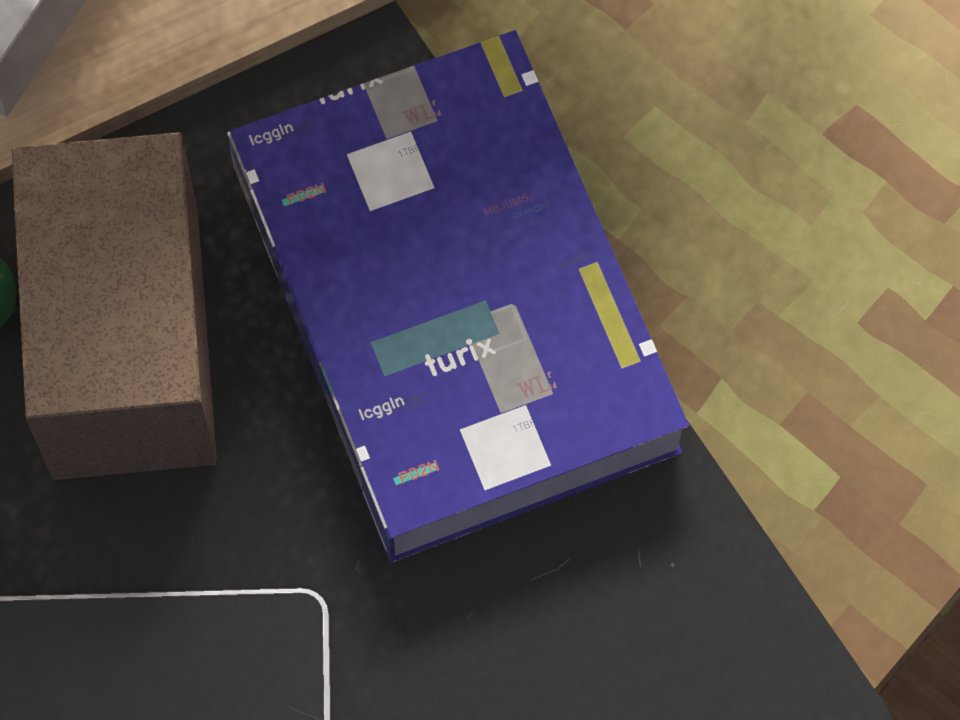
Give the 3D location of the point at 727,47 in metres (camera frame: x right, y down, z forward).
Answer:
(0.103, -0.130, 1.220)

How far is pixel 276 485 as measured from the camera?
45.45 inches

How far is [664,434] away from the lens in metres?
1.13

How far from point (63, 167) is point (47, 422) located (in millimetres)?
100

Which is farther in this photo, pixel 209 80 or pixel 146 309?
pixel 209 80

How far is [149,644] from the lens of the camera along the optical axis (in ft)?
3.69

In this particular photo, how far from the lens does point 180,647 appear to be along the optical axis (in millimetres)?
1124

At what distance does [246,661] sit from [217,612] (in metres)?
0.02

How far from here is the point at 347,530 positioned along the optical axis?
114.8 cm

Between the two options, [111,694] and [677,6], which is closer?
[111,694]

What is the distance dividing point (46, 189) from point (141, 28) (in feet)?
0.40

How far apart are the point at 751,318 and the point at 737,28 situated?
0.13 meters

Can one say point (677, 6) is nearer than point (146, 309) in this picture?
No

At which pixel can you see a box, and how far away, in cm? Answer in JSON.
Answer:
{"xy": [112, 306], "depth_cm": 109.4}

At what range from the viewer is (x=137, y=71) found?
1199 millimetres

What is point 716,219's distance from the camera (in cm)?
119.5

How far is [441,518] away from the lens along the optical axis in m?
1.11

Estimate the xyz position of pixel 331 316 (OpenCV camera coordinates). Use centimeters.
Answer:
(-5.8, -1.7, 114.0)
